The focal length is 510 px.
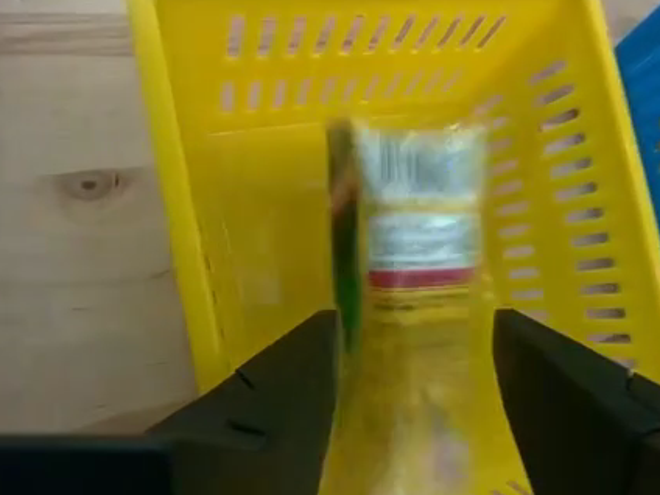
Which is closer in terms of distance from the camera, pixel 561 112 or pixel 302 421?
pixel 302 421

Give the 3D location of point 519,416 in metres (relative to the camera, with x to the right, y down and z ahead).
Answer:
(0.035, 0.031, 0.091)

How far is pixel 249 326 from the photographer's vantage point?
14.1cm

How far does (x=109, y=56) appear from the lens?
0.142m

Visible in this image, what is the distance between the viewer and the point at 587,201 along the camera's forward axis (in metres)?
0.131

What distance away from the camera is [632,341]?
4.90 inches

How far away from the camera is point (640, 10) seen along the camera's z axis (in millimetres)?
209

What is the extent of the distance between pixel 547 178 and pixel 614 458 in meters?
0.097

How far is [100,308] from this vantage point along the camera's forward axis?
0.134 metres

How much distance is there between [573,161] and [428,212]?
2.28 inches

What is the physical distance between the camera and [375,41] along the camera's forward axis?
0.120 metres

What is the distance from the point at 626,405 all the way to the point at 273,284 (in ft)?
0.325

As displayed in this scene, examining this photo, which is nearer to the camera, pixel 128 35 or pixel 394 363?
pixel 394 363

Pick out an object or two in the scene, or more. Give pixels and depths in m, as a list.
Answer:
- yellow basket (184, 206): 0.091 m
- yellow packet (408, 243): 0.102 m

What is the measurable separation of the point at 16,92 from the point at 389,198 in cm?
10.2

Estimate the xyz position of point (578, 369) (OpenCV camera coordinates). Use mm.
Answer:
(38, 19, 74)

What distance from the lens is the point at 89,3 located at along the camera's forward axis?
14.1 cm

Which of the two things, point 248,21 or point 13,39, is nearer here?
point 248,21
